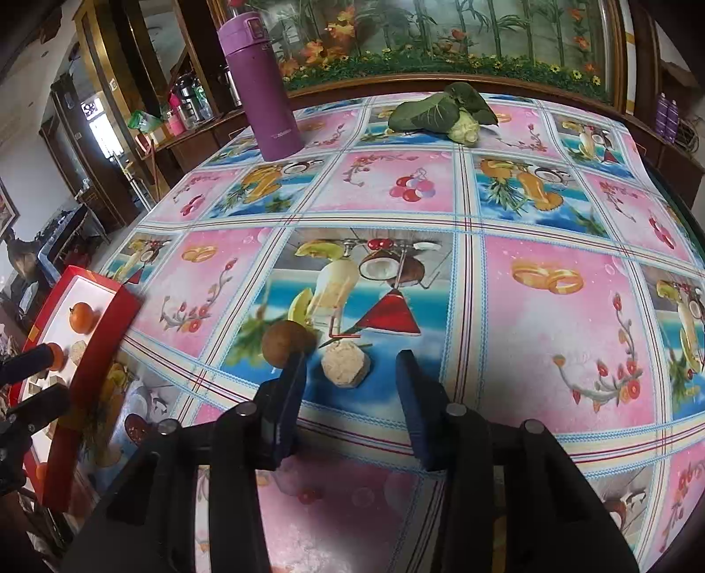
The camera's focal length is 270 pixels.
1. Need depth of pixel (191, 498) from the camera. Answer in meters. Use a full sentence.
Looking through the camera, pixel (191, 498) is about 0.048m away.
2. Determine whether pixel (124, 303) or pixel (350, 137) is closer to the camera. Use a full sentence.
In the comparison between pixel (124, 303) and pixel (350, 137), the closer to the camera is pixel (124, 303).
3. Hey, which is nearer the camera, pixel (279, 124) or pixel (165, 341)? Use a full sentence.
Comparing pixel (279, 124) with pixel (165, 341), the nearer to the camera is pixel (165, 341).
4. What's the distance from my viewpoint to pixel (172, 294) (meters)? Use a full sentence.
The distance between the lens and pixel (172, 294) is 0.207m.
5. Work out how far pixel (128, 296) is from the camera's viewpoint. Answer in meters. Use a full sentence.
Relative to the camera, pixel (128, 296) sits at a depth of 0.193m.
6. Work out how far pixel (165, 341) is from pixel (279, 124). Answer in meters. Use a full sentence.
The vector from pixel (165, 341) to pixel (279, 124) has a length of 0.301m.
